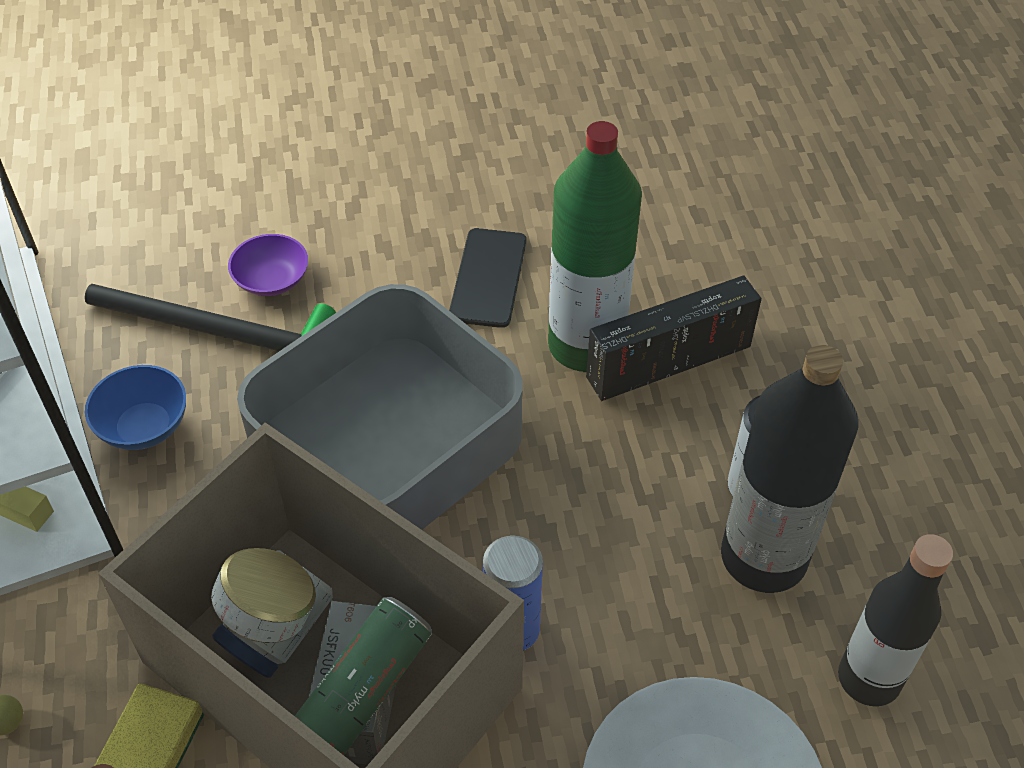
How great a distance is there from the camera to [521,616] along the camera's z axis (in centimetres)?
109.1

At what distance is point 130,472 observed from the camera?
4.452 feet

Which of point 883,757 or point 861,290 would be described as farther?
point 861,290

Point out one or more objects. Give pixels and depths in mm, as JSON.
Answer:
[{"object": "bottle", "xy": [591, 245], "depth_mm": 1284}, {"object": "bin", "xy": [393, 400], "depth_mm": 1413}]

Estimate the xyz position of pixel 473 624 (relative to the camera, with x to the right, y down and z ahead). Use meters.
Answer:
(-0.035, 0.216, 1.158)

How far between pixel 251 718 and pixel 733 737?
0.432 m

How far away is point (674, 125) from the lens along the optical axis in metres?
1.698

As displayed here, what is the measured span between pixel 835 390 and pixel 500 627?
339mm

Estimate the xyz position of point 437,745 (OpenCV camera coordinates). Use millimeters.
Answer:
(-62, 302, 1079)

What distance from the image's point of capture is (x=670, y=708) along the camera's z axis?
1181 mm

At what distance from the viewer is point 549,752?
3.838ft

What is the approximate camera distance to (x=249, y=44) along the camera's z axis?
1.801 metres

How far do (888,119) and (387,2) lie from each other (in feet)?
2.373

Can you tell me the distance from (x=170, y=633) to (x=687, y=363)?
645mm

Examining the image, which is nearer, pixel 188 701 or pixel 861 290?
pixel 188 701

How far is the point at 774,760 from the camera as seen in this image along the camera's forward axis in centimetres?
115.6

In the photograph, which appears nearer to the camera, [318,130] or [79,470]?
[79,470]

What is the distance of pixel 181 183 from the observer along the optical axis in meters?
1.628
